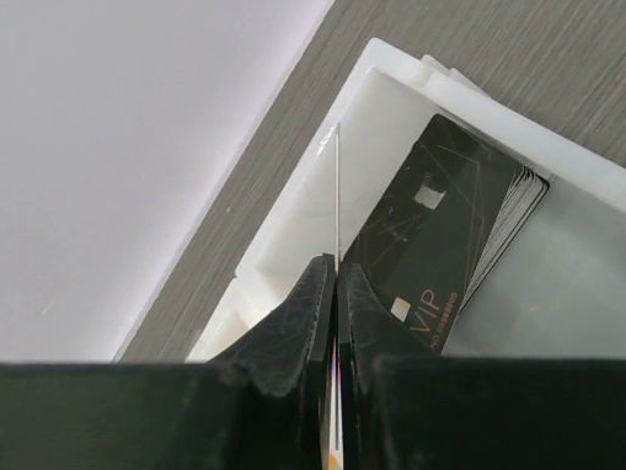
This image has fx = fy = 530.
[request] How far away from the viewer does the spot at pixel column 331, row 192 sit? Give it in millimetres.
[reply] around 234 millimetres
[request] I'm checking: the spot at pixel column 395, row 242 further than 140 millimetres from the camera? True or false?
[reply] true
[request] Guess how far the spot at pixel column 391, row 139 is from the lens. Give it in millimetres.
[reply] around 235 millimetres
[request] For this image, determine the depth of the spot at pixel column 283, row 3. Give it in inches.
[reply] around 13.9 inches
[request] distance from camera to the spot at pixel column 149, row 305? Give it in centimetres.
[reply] around 44.5 centimetres
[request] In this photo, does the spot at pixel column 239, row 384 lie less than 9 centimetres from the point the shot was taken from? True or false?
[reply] true
